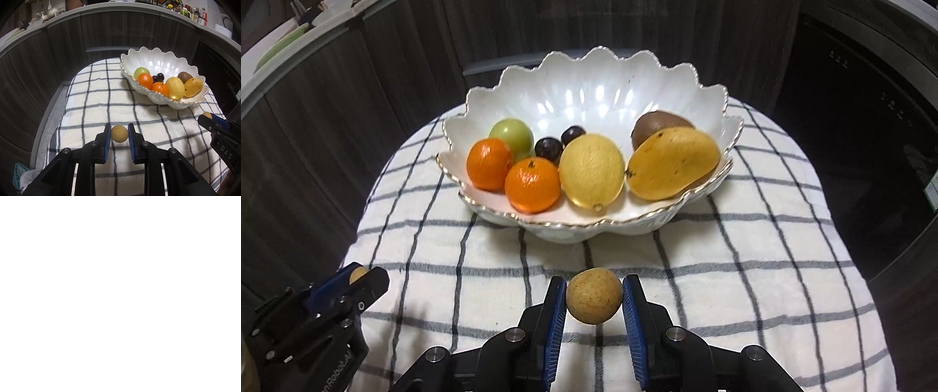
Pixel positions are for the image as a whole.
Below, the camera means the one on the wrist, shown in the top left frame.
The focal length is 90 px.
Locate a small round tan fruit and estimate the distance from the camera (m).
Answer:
(119, 134), 0.105 m

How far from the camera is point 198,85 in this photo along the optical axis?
0.187m

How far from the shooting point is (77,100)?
23.4 centimetres

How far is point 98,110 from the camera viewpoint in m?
0.214

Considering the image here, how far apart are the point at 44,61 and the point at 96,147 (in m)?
0.923

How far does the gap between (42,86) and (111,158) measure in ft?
2.815

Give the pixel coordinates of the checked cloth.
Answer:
(93, 93)

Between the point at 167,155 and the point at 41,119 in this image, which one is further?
the point at 41,119

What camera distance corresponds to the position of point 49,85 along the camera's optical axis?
70.4cm

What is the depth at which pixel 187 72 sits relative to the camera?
0.884ft

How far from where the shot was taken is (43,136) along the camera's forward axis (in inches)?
23.69

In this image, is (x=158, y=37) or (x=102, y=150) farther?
(x=158, y=37)

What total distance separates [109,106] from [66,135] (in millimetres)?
122

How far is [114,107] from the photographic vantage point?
0.716ft

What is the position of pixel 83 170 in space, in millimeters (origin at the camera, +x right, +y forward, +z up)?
(-23, 44, -43)

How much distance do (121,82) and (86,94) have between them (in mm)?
110

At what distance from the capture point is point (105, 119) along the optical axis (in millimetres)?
199

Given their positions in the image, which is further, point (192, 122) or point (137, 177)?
point (192, 122)

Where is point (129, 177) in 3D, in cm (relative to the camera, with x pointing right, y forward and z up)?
(1.8, 12.3, -13.0)
